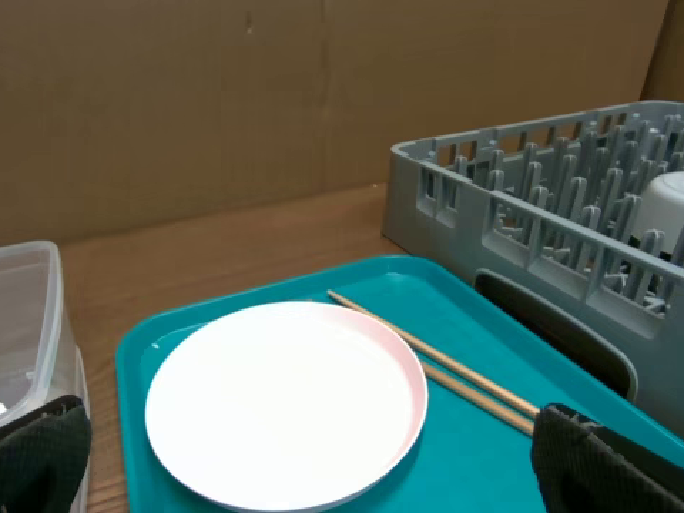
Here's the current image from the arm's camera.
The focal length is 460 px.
[INFO] spatial distance the surface at <570, 116> to the surface at <542, 255> (centimeters): 37
[INFO] distance from camera to the surface at <195, 158> (centimeters): 57
[INFO] more distant of the surface at <94, 166> / the surface at <570, 116>: surface at <570, 116>
